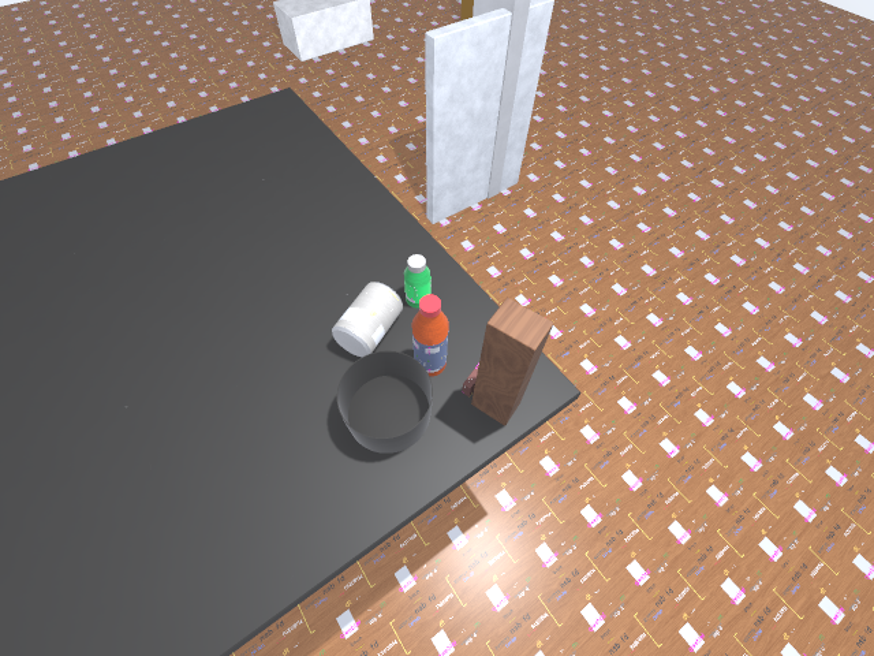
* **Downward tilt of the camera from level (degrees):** 57
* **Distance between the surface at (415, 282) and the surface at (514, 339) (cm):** 28.6
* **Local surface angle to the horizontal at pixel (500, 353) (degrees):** 90
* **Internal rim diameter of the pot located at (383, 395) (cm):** 13.3
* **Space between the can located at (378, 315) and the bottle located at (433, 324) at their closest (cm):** 5.7
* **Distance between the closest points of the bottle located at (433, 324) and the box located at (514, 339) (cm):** 7.0
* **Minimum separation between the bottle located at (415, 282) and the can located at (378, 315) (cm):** 2.4
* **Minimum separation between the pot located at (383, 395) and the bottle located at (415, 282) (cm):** 13.5
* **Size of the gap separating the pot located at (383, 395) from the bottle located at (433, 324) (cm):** 1.5
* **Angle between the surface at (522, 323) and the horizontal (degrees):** 0
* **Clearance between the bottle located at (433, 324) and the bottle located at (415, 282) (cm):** 8.6
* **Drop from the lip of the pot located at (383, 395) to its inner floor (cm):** 7.1
